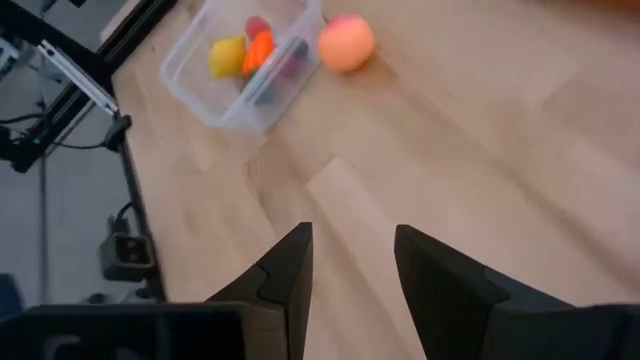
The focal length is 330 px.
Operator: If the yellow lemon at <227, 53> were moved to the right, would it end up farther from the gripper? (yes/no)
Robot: no
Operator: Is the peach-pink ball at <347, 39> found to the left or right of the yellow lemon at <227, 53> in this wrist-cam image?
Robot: right
